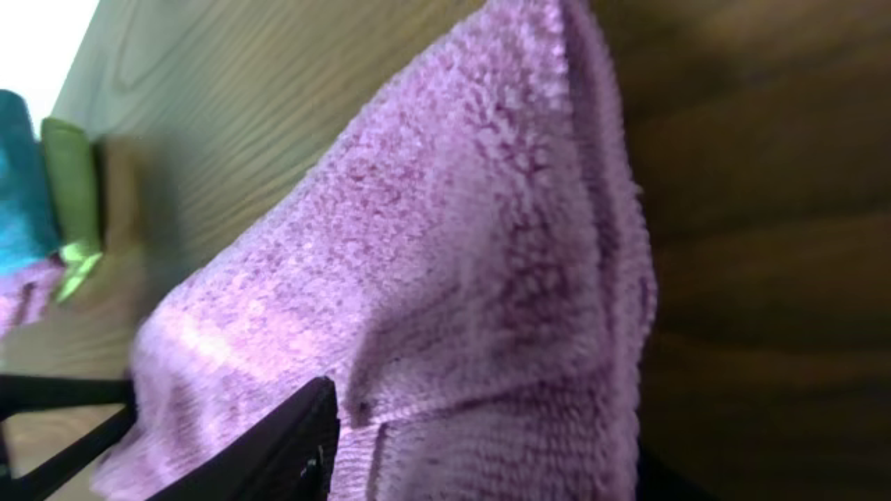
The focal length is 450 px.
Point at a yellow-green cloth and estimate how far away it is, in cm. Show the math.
Location: (66, 150)
Edges: (66, 122), (80, 285)
Apparent size = √((80 − 66)² + (285 − 122)²) = 164 px
Actual size ≈ 12.9 cm
Distance = focal length × actual size / apparent size = 450 × 12.9 / 164 = 35.4 cm
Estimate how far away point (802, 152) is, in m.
0.07
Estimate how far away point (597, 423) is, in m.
0.07
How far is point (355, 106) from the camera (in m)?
0.15
